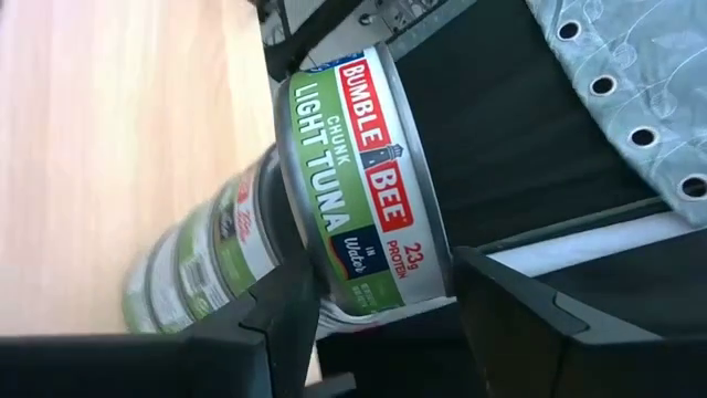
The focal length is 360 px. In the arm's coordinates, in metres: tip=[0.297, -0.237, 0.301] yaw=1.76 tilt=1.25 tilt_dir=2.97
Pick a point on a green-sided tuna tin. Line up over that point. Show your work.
Green-sided tuna tin: pixel (354, 176)
Where the gripper would land: (160, 371)
Offset right in the picture ≈ -0.029 m (measured parallel to the ground, though from here the point appears right of the landing spot)
Offset up in the picture ≈ 0.006 m
Picture right, in the arm's axes = (cos(yaw), sin(yaw)) = (cos(1.76), sin(1.76)) = (-0.188, 0.982)
Picture up, in the arm's axes = (-sin(yaw), cos(yaw)) = (-0.982, -0.188)
Move = offset right · picture right + offset up · picture up = -0.029 · (-0.188, 0.982) + 0.006 · (-0.982, -0.188) = (0.000, -0.030) m
New position = tip + move = (0.297, -0.237) + (0.000, -0.030) = (0.297, -0.267) m
Length of the move = √(0.000² + (-0.030)²) = 0.030 m
Lined up before the move (within 0.02 m)? 0.030 ≥ 0.02, so no
